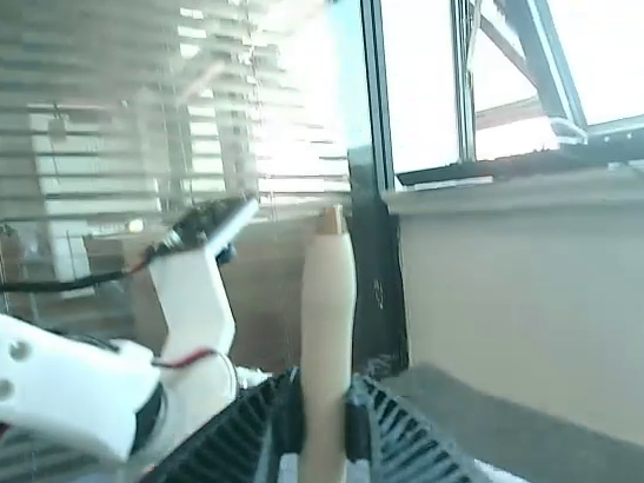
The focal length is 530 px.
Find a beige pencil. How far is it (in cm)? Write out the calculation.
Pixel: (323, 354)
Opposite edges: (301, 384), (348, 387)
Size in pixels = √((348 − 301)² + (387 − 384)²) = 47 px
True size ≈ 1.1 cm
Distance from the camera = focal length × true size / size in pixels = 530 × 1.1 / 47 = 12.4 cm
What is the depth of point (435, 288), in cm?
81.0
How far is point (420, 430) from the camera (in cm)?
10.6
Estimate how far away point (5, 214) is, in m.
0.59
